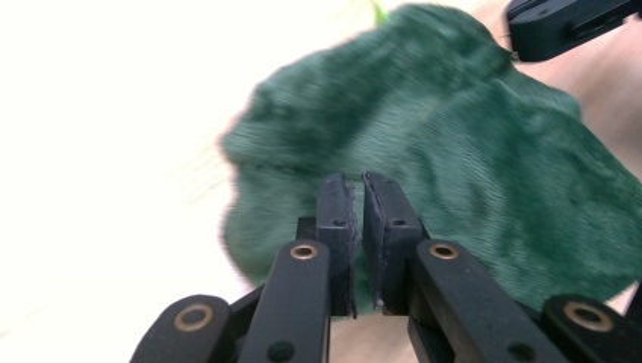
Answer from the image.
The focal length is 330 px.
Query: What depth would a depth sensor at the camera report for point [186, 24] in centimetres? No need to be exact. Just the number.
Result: 23
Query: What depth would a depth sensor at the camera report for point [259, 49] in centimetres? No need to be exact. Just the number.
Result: 22
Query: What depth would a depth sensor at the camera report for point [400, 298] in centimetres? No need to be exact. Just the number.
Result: 8
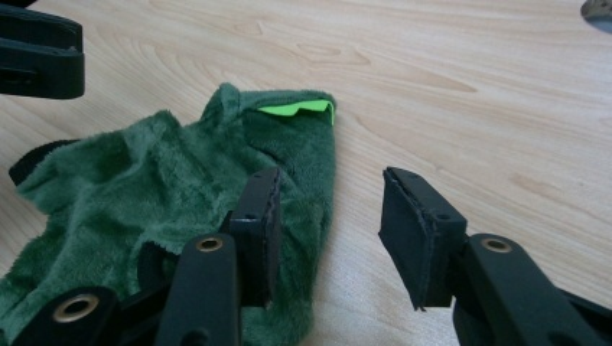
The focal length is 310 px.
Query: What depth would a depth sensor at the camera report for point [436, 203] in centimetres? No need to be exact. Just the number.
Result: 8
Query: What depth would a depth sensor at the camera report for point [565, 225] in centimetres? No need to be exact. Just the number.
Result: 14
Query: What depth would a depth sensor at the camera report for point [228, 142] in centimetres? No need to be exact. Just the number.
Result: 18
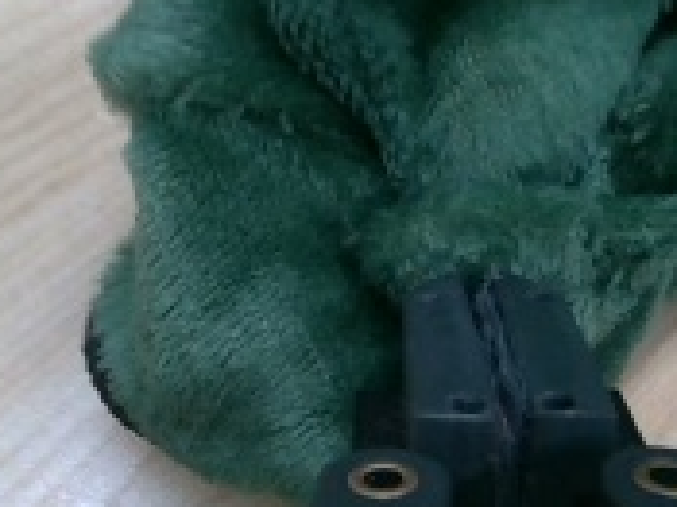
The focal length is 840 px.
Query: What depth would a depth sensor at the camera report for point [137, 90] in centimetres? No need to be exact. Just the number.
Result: 10
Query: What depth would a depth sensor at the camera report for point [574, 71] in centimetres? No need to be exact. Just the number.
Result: 12
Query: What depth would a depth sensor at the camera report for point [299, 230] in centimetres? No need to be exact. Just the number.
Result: 10
